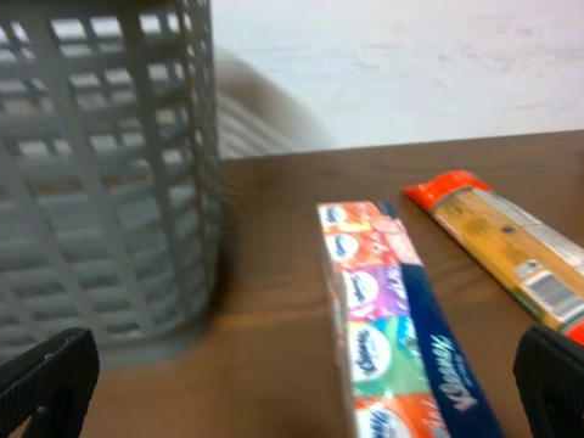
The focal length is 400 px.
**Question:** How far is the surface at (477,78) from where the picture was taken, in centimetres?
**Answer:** roughly 59 cm

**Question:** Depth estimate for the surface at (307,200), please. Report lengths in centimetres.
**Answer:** roughly 51 cm

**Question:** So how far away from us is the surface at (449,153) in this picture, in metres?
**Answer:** roughly 0.60 m

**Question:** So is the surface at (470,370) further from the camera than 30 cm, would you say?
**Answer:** no

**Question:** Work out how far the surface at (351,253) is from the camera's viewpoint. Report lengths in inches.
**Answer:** roughly 12 in

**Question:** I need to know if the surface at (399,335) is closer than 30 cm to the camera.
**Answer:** yes

